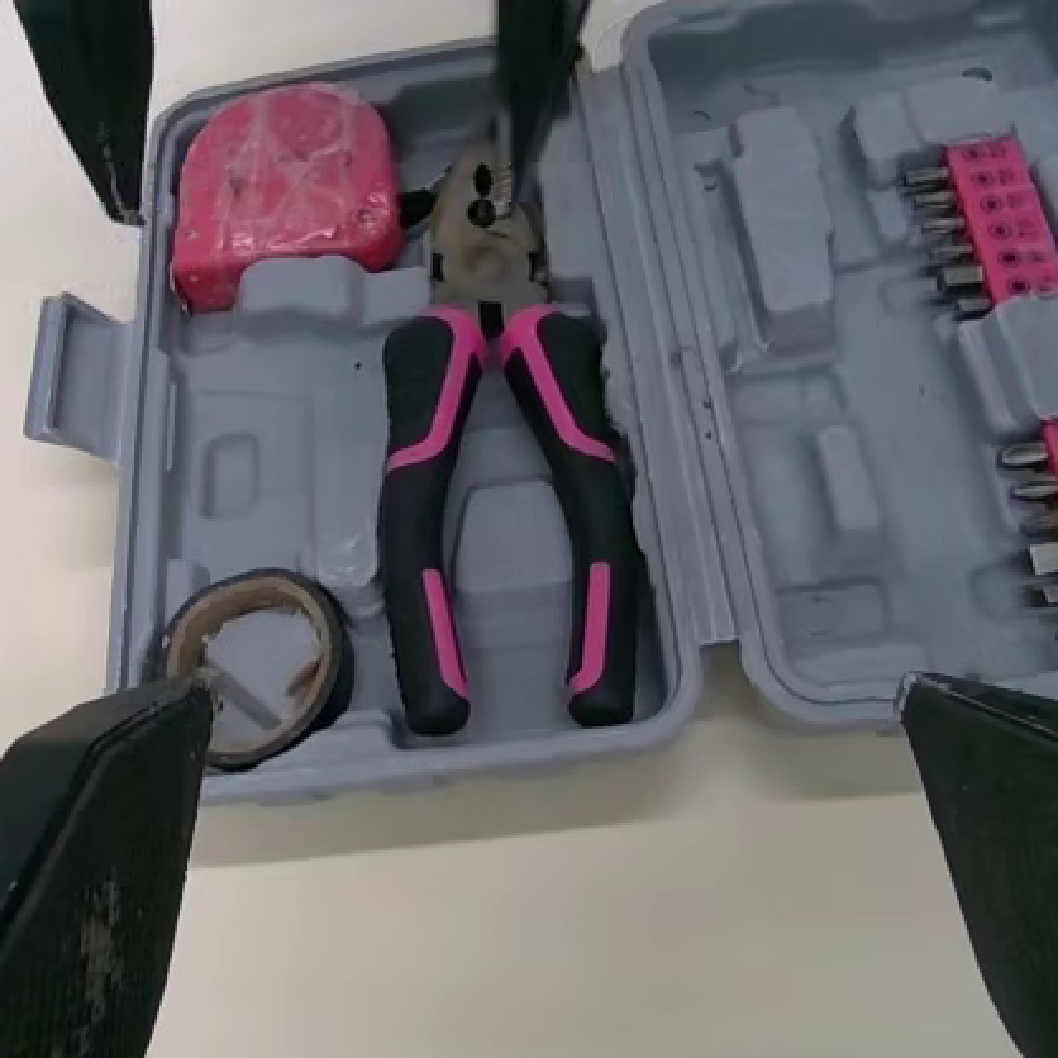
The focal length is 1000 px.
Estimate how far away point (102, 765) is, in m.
0.072
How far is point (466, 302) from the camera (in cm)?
23.7
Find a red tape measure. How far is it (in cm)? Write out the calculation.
Location: (284, 203)
Endpoints: (176, 217), (394, 161)
Apparent span = √((394 - 176)² + (217 - 161)²) = 225 px
Physical span ≈ 5.8 cm
Distance from the camera = focal length × physical span / apparent span = 1000 × 5.8 / 225 = 25.8 cm
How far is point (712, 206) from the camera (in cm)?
23.8
